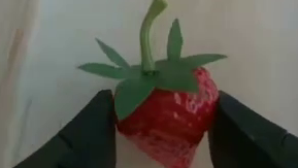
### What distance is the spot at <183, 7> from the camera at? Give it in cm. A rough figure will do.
13

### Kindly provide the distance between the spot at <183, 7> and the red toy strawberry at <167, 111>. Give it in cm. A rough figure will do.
5

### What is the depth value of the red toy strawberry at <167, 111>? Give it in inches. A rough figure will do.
4

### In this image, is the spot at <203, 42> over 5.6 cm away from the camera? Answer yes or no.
yes

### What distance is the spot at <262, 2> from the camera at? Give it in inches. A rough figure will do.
5

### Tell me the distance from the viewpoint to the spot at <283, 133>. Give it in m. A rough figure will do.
0.08

